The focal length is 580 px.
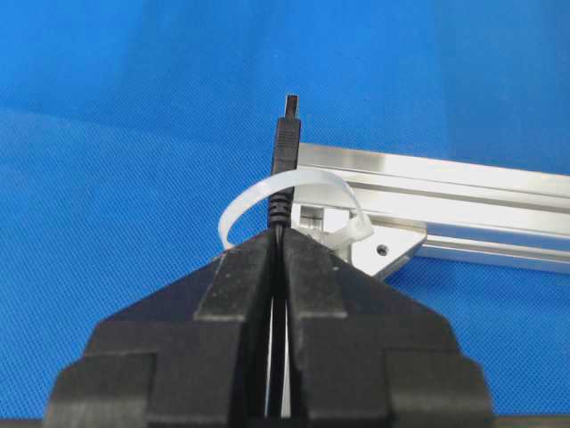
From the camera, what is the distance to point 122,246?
0.726 feet

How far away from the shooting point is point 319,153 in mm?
208

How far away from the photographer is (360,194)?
20.1 centimetres

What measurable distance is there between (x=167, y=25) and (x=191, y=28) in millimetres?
11

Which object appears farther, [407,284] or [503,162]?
[503,162]

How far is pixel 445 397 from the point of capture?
0.252ft

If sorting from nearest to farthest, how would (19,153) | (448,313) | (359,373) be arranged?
(359,373)
(448,313)
(19,153)

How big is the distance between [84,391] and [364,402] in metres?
0.037

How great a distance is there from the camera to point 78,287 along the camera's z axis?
8.35 inches

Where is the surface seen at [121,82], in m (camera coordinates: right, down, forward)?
(-0.072, -0.063, 0.262)

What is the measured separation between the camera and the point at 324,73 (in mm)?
271

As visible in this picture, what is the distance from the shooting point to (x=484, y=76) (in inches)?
10.84

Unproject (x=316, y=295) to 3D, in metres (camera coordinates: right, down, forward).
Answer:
(0.006, 0.013, 0.104)

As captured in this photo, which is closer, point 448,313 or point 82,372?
point 82,372

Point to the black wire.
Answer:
[280,209]

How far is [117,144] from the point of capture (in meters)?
0.245

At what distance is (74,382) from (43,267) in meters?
0.151
